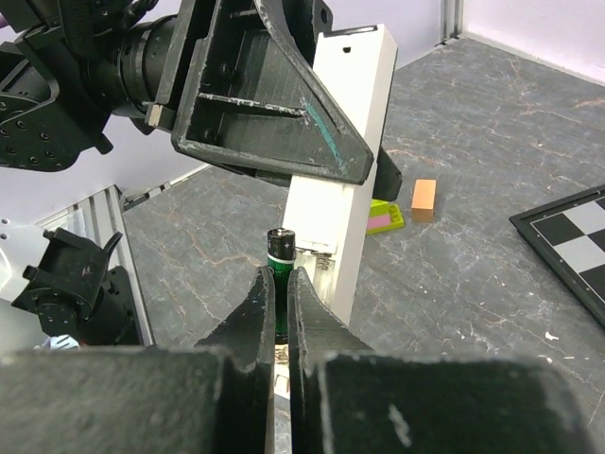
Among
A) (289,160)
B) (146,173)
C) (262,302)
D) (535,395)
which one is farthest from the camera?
(146,173)

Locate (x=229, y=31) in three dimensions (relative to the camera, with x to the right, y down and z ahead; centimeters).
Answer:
(-3.2, -8.5, 17.6)

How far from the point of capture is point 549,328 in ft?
1.267

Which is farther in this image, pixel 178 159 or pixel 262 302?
pixel 178 159

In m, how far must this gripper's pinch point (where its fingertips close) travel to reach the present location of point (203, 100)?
0.083

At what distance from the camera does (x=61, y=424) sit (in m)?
0.030

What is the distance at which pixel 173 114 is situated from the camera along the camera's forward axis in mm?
177

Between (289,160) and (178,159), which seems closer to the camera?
(289,160)

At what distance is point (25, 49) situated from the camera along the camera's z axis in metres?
0.217

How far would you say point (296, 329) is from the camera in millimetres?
90

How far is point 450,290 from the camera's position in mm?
434

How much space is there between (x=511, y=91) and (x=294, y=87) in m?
0.586

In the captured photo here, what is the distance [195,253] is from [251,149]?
0.412m

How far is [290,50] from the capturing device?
16.3cm

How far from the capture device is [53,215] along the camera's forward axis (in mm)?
694

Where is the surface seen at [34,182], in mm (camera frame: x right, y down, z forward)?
(-439, -74, 649)

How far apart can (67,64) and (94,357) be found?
0.259 m

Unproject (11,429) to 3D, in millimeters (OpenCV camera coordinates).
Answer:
(-22, 15, 29)

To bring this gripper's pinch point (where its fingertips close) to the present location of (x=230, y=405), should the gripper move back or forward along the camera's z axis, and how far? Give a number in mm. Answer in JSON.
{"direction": "back", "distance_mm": 108}

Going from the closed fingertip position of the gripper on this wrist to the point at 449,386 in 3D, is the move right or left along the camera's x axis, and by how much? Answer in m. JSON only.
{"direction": "right", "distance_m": 0.019}

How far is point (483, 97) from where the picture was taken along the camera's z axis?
2.086 ft

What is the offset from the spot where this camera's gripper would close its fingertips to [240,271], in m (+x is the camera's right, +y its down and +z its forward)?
(-0.072, 0.040, 0.368)

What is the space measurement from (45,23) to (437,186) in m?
0.452

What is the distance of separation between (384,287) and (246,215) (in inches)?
9.05

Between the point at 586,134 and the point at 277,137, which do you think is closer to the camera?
the point at 277,137

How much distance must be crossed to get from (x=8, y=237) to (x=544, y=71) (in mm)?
748

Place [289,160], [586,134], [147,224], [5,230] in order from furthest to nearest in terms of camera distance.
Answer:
[147,224] > [586,134] > [5,230] > [289,160]
